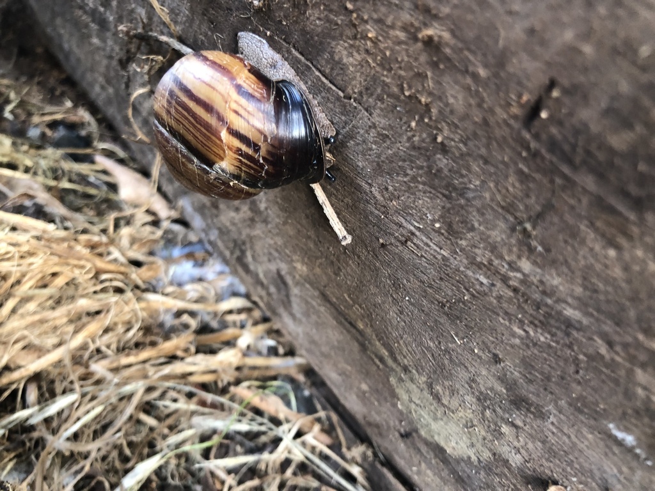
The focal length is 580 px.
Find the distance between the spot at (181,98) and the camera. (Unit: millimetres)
roughly 67 mm
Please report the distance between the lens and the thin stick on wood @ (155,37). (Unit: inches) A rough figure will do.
roughly 3 in
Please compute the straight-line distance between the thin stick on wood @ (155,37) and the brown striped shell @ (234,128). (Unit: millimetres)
roughly 33 mm
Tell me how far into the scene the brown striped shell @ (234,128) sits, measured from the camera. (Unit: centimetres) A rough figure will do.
roughly 7 cm
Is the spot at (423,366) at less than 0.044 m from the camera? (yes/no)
no
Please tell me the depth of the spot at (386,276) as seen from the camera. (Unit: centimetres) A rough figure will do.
roughly 8 cm
